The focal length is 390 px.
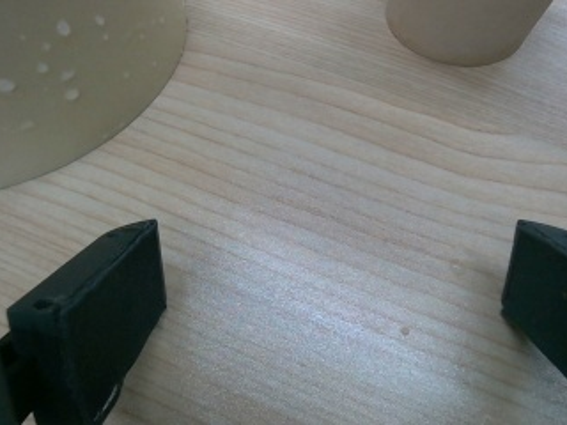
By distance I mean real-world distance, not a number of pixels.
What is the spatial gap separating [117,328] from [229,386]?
36 millimetres

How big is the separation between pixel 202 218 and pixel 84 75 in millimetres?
51

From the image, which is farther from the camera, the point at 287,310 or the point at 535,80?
the point at 535,80

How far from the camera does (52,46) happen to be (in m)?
0.096

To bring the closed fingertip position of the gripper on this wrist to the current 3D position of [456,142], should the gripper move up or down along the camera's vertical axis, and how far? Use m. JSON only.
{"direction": "up", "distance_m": 0.029}

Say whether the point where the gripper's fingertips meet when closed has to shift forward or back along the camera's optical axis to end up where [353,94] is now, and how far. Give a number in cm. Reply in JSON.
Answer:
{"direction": "forward", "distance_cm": 2.0}

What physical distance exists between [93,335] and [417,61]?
13.3cm

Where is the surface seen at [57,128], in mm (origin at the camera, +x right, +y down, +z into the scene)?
(-64, -24, 112)

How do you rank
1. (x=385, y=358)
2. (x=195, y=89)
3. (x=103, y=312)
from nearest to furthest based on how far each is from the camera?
1. (x=103, y=312)
2. (x=385, y=358)
3. (x=195, y=89)

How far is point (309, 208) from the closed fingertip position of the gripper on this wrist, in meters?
0.010

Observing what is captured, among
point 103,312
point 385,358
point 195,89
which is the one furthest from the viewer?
point 195,89

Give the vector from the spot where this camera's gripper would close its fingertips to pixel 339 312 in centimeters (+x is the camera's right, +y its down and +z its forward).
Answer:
(0.1, 2.0, -1.2)

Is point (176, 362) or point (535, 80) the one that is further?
point (535, 80)

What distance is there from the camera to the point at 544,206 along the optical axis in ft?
0.361

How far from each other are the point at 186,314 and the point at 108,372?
34mm

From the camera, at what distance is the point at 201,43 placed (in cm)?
14.7

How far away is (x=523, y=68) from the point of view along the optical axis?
0.135 m

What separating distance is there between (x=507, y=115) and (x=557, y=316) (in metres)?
0.080

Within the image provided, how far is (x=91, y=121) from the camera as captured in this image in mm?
118

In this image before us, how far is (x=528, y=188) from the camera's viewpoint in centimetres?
11.3

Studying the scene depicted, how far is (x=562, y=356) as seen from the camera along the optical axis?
0.069 meters

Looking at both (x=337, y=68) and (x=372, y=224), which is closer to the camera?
(x=372, y=224)

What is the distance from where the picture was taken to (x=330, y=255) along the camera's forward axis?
0.349 ft

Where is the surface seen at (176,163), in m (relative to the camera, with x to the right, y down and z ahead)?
(-0.033, -0.015, 0.123)

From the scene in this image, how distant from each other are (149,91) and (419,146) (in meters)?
0.091

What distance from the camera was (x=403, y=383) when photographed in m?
0.091

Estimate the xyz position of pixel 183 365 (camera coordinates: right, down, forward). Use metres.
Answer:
(-0.025, 0.038, 0.096)
